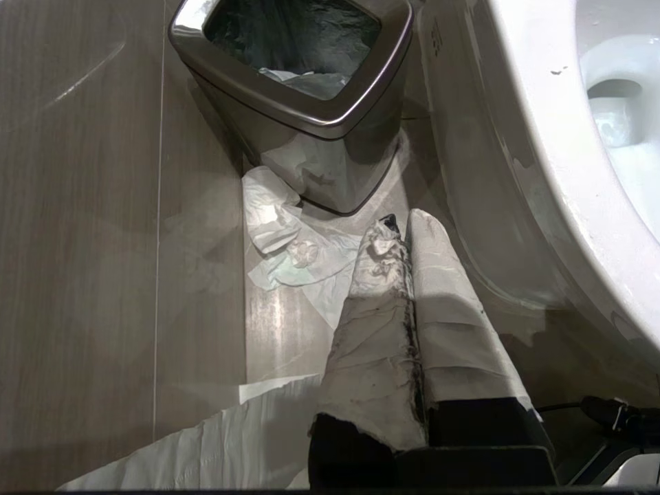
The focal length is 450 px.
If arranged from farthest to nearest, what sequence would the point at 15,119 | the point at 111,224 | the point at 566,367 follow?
the point at 566,367, the point at 111,224, the point at 15,119

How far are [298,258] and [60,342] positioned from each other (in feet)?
1.41

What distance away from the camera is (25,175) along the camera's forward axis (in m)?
0.28

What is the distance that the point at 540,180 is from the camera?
0.987 feet

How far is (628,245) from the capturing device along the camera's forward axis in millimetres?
274

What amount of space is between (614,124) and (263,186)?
1.616ft

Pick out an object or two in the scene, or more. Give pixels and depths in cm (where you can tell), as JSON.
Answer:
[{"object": "steel-rimmed waste bin", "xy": [304, 75]}, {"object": "toilet", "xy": [606, 226], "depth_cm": 27.8}]

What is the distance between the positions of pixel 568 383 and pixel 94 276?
2.003 ft

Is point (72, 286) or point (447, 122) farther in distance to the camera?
point (447, 122)

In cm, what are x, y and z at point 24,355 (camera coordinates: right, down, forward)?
(-17.4, 6.2, 26.4)

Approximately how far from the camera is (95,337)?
0.33 meters

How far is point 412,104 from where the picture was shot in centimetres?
75.2

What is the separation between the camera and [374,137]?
0.55m

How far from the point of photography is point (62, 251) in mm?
306

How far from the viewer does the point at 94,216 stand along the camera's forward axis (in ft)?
1.14

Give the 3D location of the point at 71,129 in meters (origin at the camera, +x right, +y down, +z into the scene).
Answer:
(-0.185, -0.085, 0.335)

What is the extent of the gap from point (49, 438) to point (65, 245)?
122 mm
